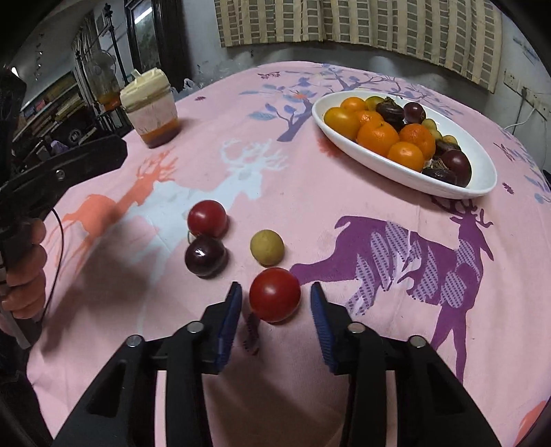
[INFO] further back: the dark cherry at (206, 256) or the lidded cup at (152, 107): The lidded cup.
[INFO] further back: the red fruit at (207, 218) or the spot at pixel (281, 108): The spot at pixel (281, 108).
[INFO] further back: the spot at pixel (363, 219) or the small yellow-green fruit at (267, 248): The spot at pixel (363, 219).
[INFO] further back: the spot at pixel (251, 404) or the spot at pixel (148, 181): The spot at pixel (148, 181).
[INFO] further back: the spot at pixel (352, 146) or the spot at pixel (164, 377): The spot at pixel (352, 146).
